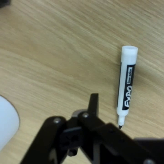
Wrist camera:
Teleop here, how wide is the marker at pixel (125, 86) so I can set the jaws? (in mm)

17 mm

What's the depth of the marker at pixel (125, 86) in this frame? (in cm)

21 cm

